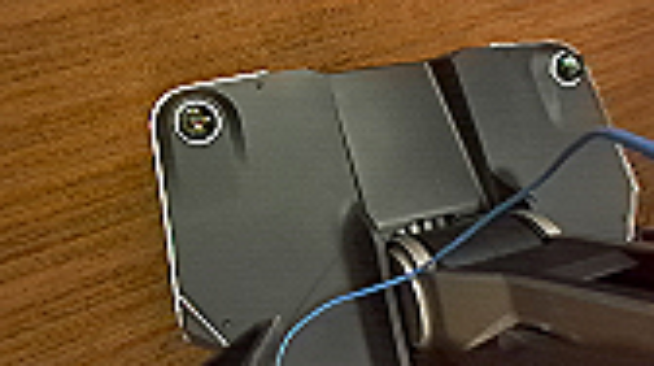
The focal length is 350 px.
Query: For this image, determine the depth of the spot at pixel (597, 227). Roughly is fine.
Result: roughly 52 cm
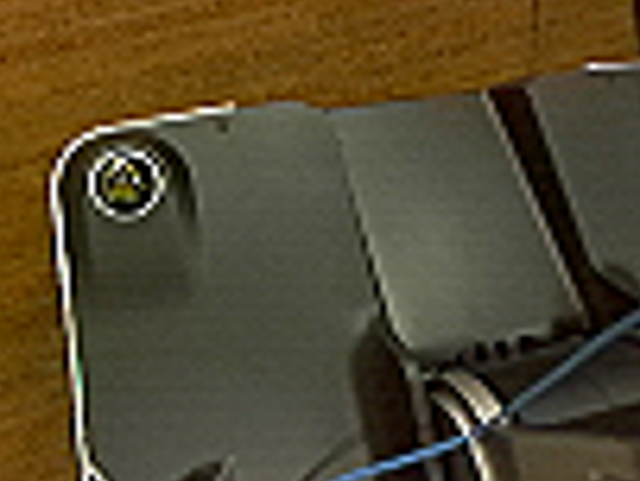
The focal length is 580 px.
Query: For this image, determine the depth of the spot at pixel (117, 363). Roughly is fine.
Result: roughly 41 cm
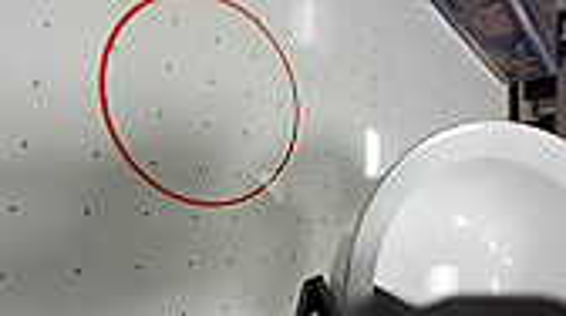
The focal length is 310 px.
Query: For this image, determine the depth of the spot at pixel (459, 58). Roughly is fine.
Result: roughly 41 cm
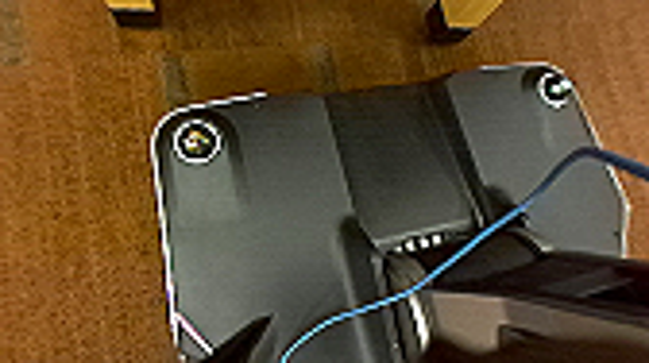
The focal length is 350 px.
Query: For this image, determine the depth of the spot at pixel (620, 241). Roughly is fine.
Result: roughly 51 cm
